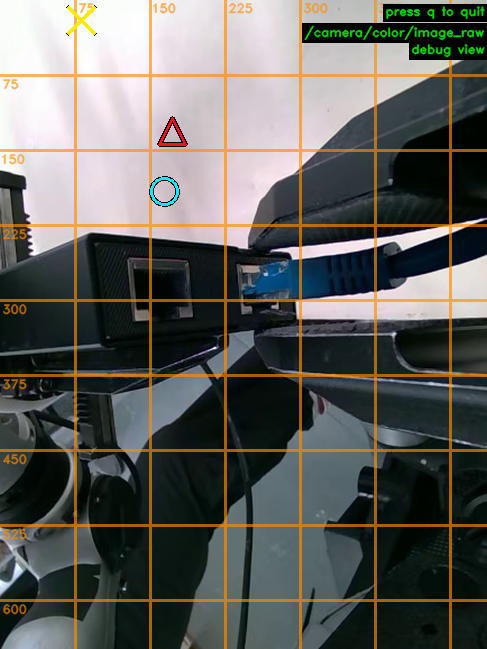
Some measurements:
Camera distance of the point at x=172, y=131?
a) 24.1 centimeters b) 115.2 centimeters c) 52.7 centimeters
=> a
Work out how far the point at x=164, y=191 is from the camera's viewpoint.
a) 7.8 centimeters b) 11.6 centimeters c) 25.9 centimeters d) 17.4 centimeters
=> c
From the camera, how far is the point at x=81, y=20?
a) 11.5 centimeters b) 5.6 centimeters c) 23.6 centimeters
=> c
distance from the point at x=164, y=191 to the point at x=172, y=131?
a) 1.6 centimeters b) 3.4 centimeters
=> b
